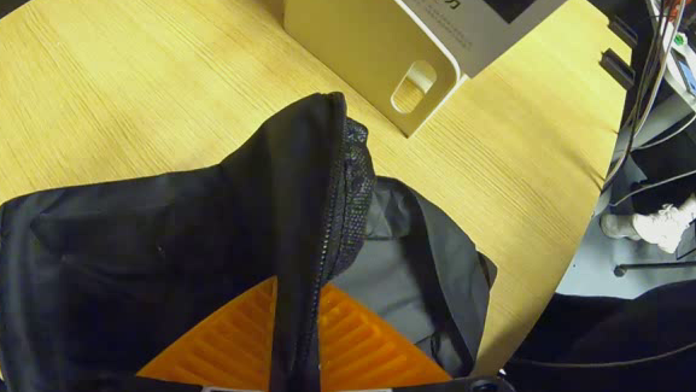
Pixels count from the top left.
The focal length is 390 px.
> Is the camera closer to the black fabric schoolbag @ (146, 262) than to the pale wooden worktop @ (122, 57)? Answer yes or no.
yes
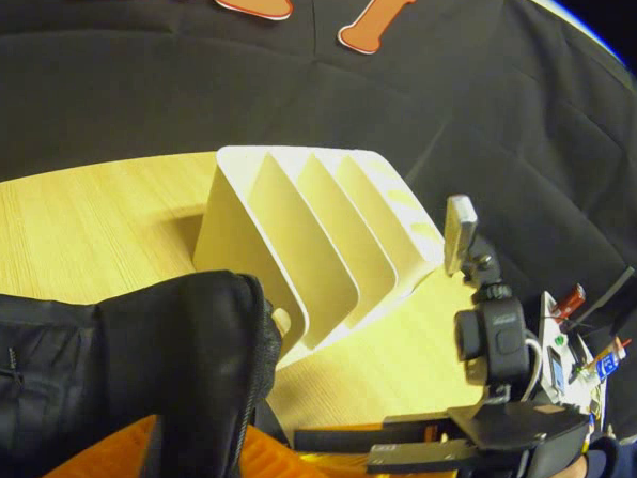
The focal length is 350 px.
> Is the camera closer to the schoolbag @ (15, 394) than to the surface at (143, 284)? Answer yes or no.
yes
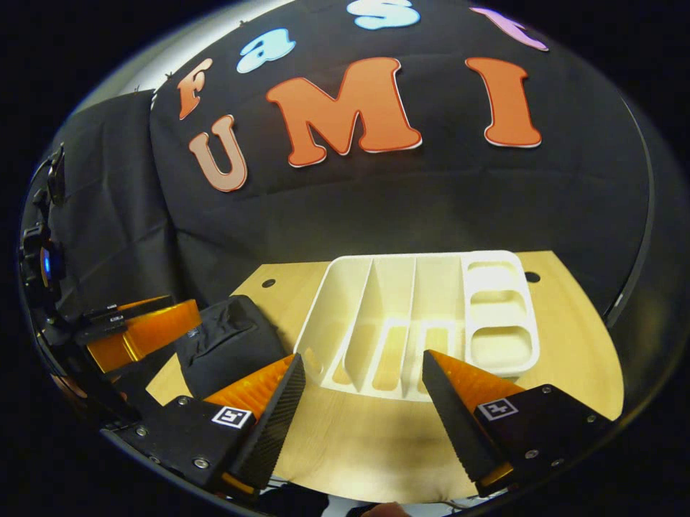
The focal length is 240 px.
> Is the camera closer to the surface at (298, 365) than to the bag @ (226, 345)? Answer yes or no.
yes
